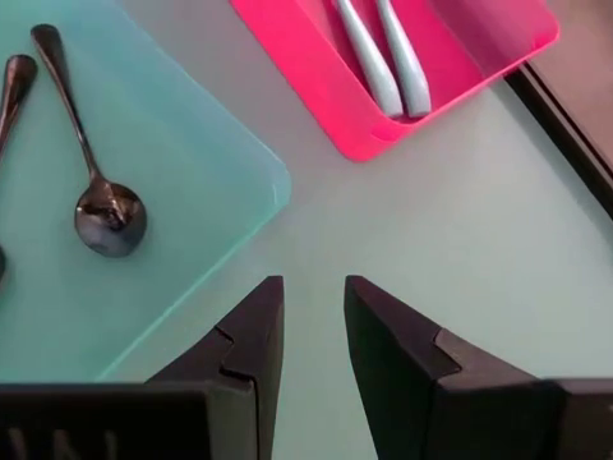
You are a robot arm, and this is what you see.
farther one between the spot at pixel 474,63 and the mint tray seen at 198,192 = spot at pixel 474,63
farther one between the spot at pixel 64,369 and the spot at pixel 128,40 = spot at pixel 128,40
farther one between the spot at pixel 47,136 and the spot at pixel 413,344 = spot at pixel 47,136
the spot at pixel 176,346 depth estimate (m) = 0.232
